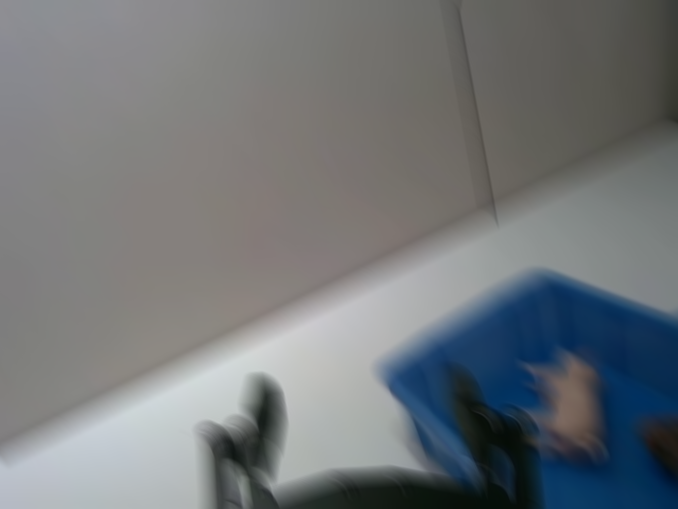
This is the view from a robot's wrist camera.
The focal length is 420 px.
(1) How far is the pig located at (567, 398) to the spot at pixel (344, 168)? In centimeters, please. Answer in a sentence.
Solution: They're about 36.2 centimeters apart.
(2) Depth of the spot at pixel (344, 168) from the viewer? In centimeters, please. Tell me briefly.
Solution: 54.2 centimeters from the camera.
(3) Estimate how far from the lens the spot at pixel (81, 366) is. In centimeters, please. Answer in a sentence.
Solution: It's roughly 47.6 centimeters from the lens.
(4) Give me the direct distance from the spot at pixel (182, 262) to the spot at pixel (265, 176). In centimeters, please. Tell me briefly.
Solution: Estimated: 14.1 centimeters.
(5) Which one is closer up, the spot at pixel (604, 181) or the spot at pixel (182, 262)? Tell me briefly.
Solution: The spot at pixel (182, 262), by the look of it.
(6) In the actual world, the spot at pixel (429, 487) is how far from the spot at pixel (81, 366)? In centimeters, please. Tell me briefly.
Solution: Roughly 48.5 centimeters.
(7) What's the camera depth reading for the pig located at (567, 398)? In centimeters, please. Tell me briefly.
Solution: Around 28.6 centimeters.
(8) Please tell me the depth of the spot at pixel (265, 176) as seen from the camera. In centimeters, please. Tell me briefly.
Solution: About 50.4 centimeters from the camera.
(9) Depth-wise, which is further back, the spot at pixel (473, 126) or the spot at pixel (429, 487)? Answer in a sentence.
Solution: That would be the spot at pixel (473, 126).
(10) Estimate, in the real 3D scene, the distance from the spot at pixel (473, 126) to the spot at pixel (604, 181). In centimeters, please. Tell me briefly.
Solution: Best guess: 23.3 centimeters.
